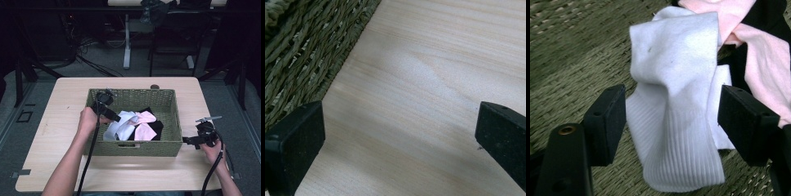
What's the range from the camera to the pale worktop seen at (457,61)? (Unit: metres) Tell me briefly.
Maybe 0.142 meters.

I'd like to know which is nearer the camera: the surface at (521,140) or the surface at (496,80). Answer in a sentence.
The surface at (521,140) is closer.

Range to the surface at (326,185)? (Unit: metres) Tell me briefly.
Approximately 0.125 meters.

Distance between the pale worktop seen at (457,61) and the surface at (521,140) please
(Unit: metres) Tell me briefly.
About 0.084 meters.

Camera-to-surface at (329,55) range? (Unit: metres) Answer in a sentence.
That's 0.128 meters.

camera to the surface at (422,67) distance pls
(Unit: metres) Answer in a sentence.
The camera is 0.143 meters from the surface at (422,67).

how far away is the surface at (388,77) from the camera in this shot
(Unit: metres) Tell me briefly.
Roughly 0.144 meters from the viewpoint.

